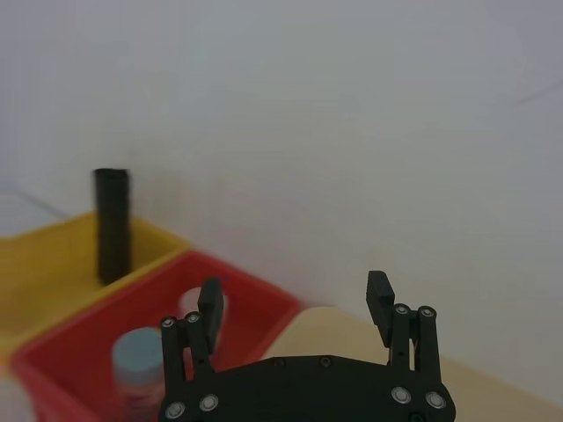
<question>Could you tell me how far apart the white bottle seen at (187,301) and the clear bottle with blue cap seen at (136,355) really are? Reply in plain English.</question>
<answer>That's roughly 8.3 cm.</answer>
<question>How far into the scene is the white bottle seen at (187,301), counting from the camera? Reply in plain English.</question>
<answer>The white bottle seen at (187,301) sits about 36.9 cm away.</answer>
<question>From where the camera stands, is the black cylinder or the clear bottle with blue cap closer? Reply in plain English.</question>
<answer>The clear bottle with blue cap, by the look of it.</answer>
